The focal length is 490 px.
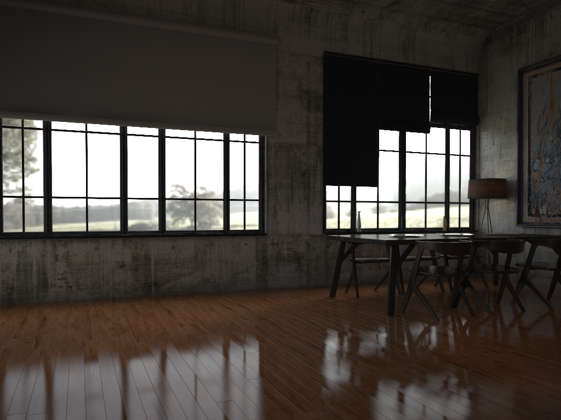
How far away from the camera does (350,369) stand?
4149mm

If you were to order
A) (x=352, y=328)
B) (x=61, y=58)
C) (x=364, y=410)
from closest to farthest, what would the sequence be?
(x=364, y=410) → (x=352, y=328) → (x=61, y=58)

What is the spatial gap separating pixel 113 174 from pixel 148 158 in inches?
24.4

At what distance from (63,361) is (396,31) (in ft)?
27.9

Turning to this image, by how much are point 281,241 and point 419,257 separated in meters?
3.10

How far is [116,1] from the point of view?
7674mm

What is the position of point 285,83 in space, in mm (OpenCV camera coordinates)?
(84, -2585, 8808)

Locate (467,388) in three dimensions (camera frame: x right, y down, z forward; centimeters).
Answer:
(143, 125, 372)

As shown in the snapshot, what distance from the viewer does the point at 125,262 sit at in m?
7.81

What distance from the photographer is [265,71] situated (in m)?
8.61

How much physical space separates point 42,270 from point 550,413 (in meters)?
6.81

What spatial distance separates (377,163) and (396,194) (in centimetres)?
81

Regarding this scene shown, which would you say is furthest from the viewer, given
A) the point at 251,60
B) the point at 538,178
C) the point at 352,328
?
the point at 538,178

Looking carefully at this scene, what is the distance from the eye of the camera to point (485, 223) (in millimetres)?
10463

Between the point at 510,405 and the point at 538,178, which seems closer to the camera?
the point at 510,405

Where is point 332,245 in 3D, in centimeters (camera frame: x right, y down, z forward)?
(99, 39, 925)

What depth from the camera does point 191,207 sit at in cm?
830

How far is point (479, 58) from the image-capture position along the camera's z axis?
10552 millimetres

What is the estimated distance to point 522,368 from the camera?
4185 millimetres

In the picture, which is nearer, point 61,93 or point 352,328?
point 352,328

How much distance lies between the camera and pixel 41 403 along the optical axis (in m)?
3.39

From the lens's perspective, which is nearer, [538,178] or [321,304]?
[321,304]

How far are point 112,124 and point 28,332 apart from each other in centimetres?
350
